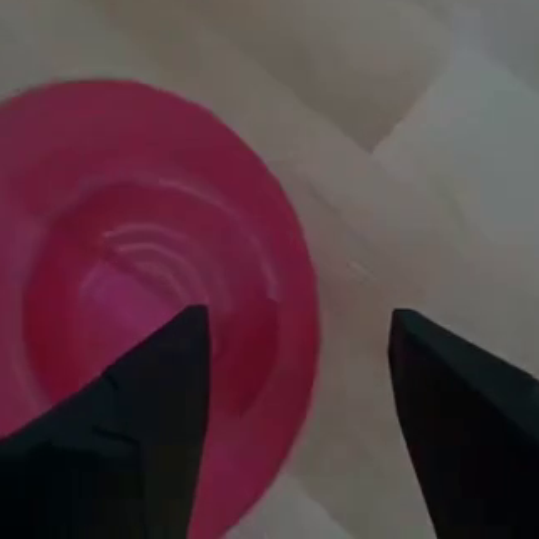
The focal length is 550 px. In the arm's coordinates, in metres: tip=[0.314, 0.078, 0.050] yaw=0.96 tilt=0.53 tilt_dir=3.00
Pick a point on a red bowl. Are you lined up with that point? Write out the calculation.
Red bowl: pixel (96, 213)
Spot straight below the gripper: (330, 321)
Gap right in the image ≈ -0.077 m
Gap up in the image ≈ 0.035 m
Image right, in the arm's axes = (cos(yaw), sin(yaw)) = (cos(0.96), sin(0.96)) = (0.574, 0.819)
Image up, in the arm's axes = (-sin(yaw), cos(yaw)) = (-0.819, 0.574)
Move = gap right × image right + gap up × image up = -0.077 × (0.574, 0.819) + 0.035 × (-0.819, 0.574) = (-0.073, -0.043) m
Target = tip + move = (0.314, 0.078) + (-0.073, -0.043) = (0.241, 0.035) m
Distance to move = √((-0.073)² + (-0.043)²) = 0.085 m
Lined up (within 0.02 m)? 0.085 ≥ 0.02, so no
